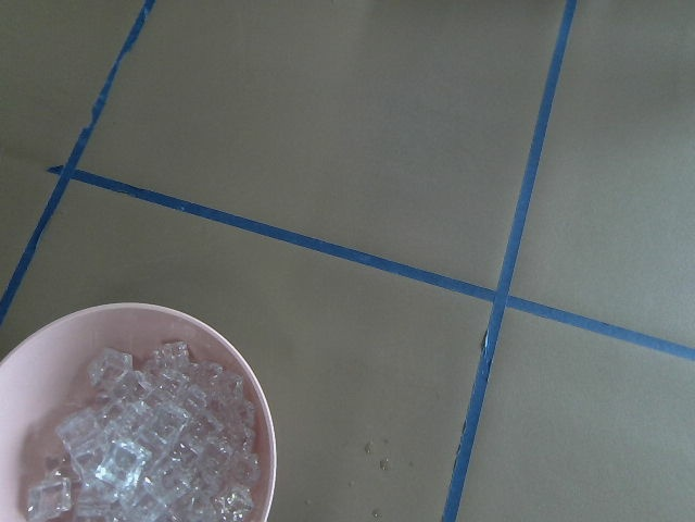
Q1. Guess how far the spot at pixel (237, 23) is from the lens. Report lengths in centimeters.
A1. Approx. 49.4 cm

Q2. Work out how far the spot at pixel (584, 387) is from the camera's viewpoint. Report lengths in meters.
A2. Approx. 0.410 m

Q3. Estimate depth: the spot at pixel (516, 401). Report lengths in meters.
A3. Approx. 0.408 m

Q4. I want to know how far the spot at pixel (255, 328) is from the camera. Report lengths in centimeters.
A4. Approx. 42.2 cm

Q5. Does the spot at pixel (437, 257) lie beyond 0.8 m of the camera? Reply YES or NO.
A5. NO

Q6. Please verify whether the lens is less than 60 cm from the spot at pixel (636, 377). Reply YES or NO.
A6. YES

